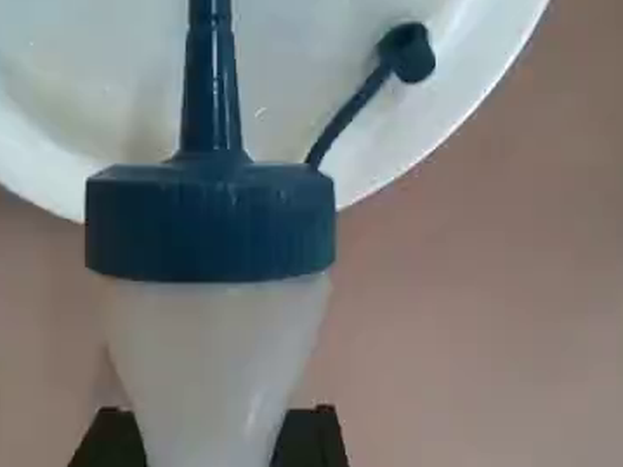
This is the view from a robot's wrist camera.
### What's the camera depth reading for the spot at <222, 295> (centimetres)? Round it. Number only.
11

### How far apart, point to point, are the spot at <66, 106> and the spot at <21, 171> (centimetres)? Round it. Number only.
2

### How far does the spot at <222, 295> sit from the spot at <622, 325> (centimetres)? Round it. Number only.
32

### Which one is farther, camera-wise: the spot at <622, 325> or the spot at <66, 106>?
spot at <622, 325>

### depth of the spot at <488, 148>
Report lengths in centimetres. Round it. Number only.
26

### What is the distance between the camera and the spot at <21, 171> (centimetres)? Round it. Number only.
17

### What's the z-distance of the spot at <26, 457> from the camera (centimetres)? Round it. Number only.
27

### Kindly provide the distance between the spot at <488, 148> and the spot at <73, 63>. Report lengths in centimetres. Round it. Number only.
15

